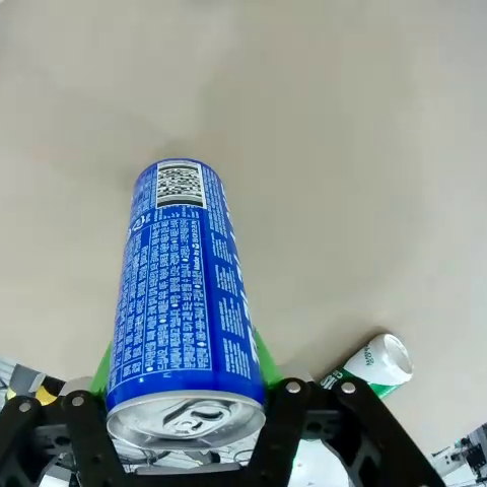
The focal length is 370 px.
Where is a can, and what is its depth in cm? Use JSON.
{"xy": [185, 385], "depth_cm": 11.3}
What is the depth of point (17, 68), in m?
0.186
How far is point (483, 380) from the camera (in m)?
0.370
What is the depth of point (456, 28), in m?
0.154
